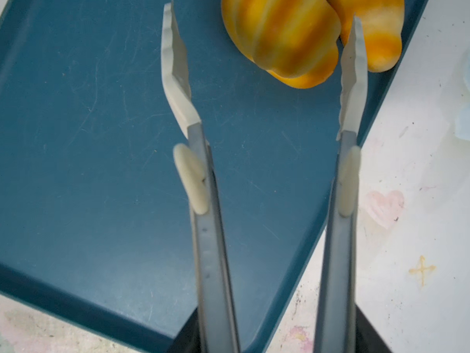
Distance from the fingertips to the shiny orange-and-cream toy croissant near (282, 24): 153 mm.
To line up with the dark blue tray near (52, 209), the gripper must shift left.
The approach depth from the fingertips to the dark blue tray is about 104 mm.
